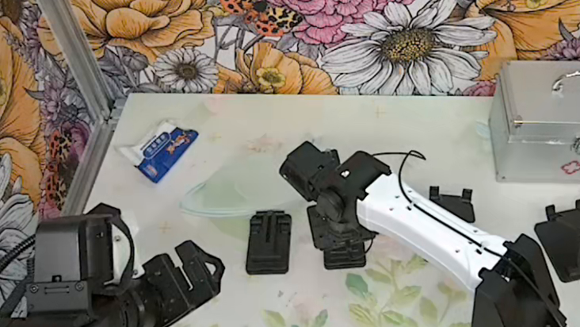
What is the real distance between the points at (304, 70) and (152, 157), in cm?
34.2
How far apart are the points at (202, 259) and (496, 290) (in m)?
0.318
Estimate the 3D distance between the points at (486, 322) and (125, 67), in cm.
91.5
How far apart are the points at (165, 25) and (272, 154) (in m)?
0.315
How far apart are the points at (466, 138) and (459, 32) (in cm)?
21.1
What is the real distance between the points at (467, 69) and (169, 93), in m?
0.622
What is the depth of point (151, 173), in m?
1.111
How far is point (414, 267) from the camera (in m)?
1.005
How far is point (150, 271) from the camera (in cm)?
61.5
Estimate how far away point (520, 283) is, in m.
0.688
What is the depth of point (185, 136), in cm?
117.3
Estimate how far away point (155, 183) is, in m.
1.103
